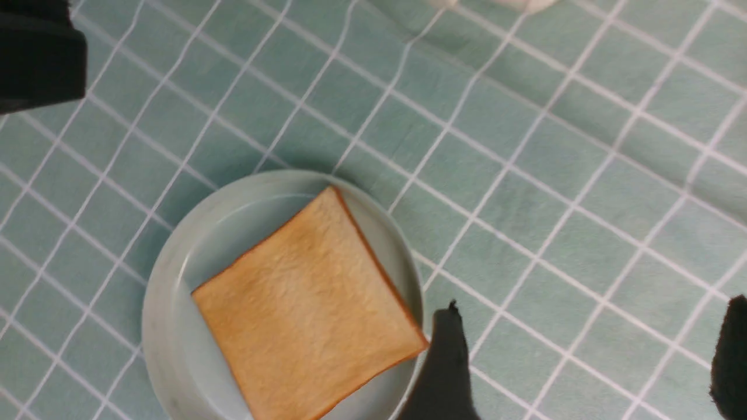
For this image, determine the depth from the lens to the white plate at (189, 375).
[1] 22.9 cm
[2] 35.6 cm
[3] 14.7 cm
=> [2] 35.6 cm
